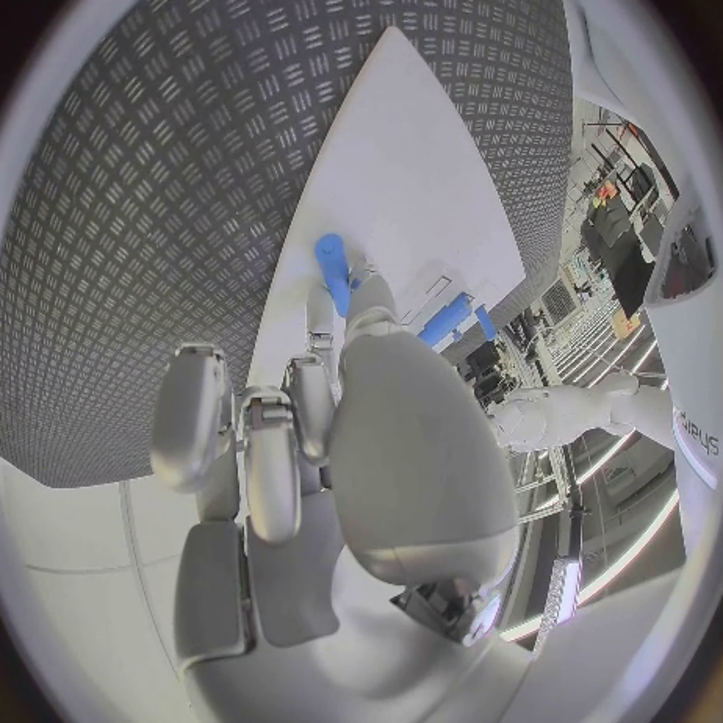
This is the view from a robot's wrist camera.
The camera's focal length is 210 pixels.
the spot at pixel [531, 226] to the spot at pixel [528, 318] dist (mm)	621
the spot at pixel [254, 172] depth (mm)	61
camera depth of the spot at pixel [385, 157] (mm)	75
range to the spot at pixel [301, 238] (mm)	91
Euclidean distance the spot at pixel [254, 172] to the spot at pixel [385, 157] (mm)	55
